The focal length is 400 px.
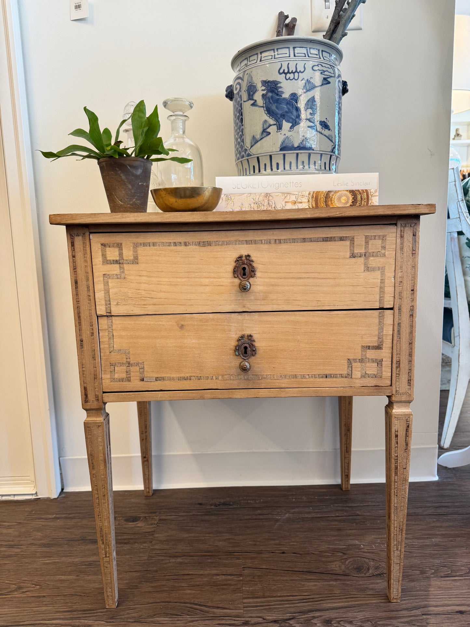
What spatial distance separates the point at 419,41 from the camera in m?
1.07

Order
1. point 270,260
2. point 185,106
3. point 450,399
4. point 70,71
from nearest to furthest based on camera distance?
point 270,260 → point 185,106 → point 70,71 → point 450,399

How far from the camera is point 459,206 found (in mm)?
1255

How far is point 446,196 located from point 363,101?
351 mm

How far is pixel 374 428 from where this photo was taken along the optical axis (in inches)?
48.4

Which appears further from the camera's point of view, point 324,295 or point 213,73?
point 213,73

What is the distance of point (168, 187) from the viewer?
0.83m

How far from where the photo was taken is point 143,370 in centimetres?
75

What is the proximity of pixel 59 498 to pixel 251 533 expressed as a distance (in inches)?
23.8

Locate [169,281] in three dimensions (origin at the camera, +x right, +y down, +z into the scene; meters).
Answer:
(-0.12, -0.06, 0.73)

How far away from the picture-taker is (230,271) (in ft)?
2.38

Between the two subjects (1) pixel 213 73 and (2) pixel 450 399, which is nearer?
(1) pixel 213 73

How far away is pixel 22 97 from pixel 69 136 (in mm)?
146

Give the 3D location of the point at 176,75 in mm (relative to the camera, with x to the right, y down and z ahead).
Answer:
(-158, -647, 1090)

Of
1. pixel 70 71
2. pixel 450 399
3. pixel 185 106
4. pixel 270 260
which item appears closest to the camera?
pixel 270 260

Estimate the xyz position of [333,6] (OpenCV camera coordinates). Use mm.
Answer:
(258, -805, 1055)

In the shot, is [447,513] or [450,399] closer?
[447,513]

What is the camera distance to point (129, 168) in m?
0.76

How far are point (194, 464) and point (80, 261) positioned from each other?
0.78 metres

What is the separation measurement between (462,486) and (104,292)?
117cm

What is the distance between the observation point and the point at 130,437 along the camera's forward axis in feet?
4.05

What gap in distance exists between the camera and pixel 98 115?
110cm

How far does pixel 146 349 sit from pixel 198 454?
614 mm
